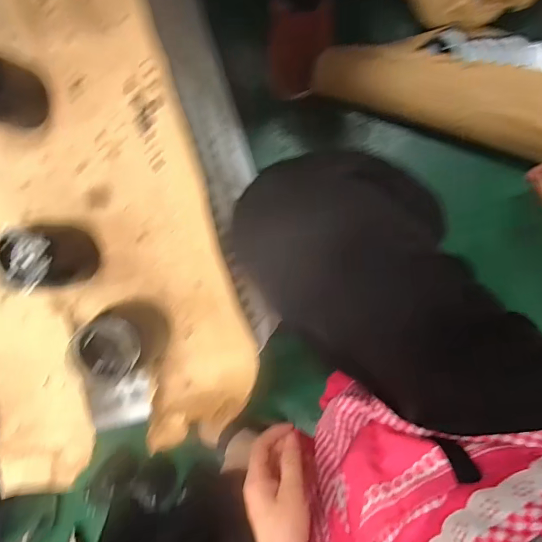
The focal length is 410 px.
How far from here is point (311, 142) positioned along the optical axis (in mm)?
706

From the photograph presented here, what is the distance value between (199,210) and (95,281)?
0.145 m

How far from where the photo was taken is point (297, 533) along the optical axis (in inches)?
14.70

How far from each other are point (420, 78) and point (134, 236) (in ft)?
1.448

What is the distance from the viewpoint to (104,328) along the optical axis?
35.4 cm

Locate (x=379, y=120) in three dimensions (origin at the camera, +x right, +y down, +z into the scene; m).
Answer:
(0.175, -0.241, 0.653)

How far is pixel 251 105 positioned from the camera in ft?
2.291

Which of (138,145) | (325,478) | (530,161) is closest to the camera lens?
(138,145)

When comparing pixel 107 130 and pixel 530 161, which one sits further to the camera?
pixel 530 161

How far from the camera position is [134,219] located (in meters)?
0.413

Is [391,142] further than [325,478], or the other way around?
[391,142]

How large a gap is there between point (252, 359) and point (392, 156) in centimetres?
45.1

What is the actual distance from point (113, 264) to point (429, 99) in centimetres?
47.4

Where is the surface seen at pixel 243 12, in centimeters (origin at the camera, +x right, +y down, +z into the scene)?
(-4.3, -40.1, 63.6)

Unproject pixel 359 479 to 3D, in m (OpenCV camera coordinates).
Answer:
(0.090, 0.213, 0.409)

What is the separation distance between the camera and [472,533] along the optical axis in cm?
24.8

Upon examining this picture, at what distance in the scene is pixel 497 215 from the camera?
0.621 meters

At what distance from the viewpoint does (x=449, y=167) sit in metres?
0.635

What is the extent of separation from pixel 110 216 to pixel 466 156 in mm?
516

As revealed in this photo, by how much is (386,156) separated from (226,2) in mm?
343

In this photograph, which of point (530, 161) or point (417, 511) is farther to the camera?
point (530, 161)

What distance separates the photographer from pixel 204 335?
411mm

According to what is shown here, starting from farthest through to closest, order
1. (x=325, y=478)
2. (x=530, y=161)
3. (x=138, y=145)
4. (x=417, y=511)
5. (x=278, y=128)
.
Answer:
1. (x=278, y=128)
2. (x=530, y=161)
3. (x=325, y=478)
4. (x=138, y=145)
5. (x=417, y=511)
